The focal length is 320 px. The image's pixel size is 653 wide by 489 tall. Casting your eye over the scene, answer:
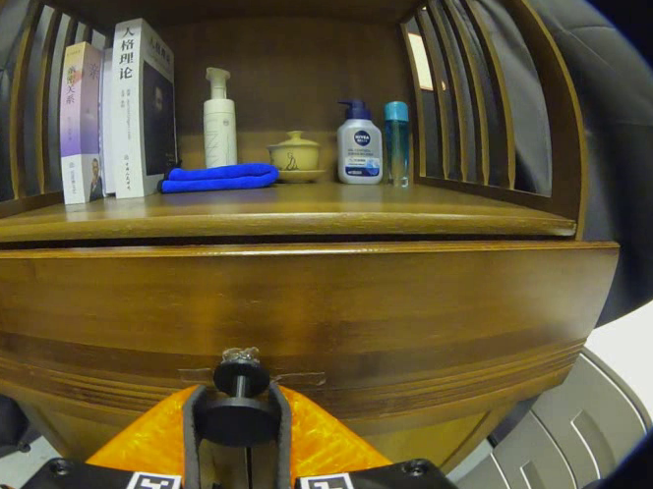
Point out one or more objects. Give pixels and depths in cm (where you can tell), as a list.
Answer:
- tall white pump bottle (219, 118): 37.5 cm
- dark blue pump (356, 110): 41.2 cm
- small yellow lidded ceramic cup (295, 154): 41.1 cm
- folded blue cloth (219, 177): 34.6 cm
- slim teal-capped clear bottle (397, 142)
- round black drawer knob (239, 408): 10.1 cm

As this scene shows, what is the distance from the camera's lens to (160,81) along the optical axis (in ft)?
1.129

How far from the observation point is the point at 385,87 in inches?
19.33

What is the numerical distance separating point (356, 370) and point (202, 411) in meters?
0.082

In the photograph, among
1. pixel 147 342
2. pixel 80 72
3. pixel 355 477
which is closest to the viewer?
pixel 355 477

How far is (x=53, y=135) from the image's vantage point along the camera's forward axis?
0.885 ft

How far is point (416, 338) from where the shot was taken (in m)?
0.154

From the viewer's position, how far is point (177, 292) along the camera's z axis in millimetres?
130

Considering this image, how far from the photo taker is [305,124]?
0.491 meters

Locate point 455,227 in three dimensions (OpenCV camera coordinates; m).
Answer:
(0.082, -0.013, 0.192)

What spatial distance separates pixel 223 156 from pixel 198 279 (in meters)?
0.308

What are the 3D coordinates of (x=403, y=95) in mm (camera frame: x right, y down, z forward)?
(150, -294, 498)

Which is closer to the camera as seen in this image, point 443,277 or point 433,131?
point 443,277

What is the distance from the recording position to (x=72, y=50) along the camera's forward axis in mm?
223

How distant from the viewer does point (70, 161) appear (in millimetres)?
261

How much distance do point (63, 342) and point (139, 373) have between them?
5.1cm

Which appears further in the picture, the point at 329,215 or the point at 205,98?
the point at 205,98

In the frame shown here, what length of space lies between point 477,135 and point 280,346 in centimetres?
35.3
